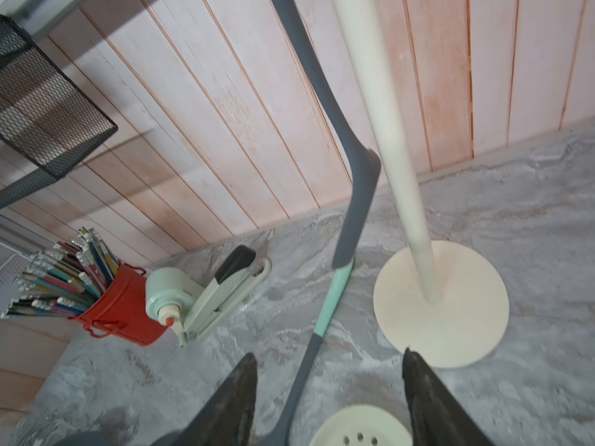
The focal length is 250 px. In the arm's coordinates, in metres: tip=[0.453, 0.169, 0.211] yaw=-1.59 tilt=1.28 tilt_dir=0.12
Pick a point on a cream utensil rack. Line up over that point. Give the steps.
Cream utensil rack: at (394, 156)
Spot straight below the gripper: (428, 440)
Gap right in the image ≈ 0.041 m (measured parallel to the ground, though from here the point appears left of the landing spot)
Gap up in the image ≈ 0.100 m
Image right, in the arm's axes = (cos(yaw), sin(yaw)) = (cos(-1.59), sin(-1.59)) = (-0.019, -1.000)
Image up, in the arm's axes = (-sin(yaw), cos(yaw)) = (1.000, -0.019)
Move = gap right × image right + gap up × image up = 0.041 × (-0.019, -1.000) + 0.100 × (1.000, -0.019) = (0.099, -0.043) m
New position = tip + move = (0.453, 0.169) + (0.099, -0.043) = (0.552, 0.126) m
Distance to move = √(0.099² + (-0.043)²) = 0.108 m
Lined up already (within 0.02 m)? 0.108 ≥ 0.02, so no
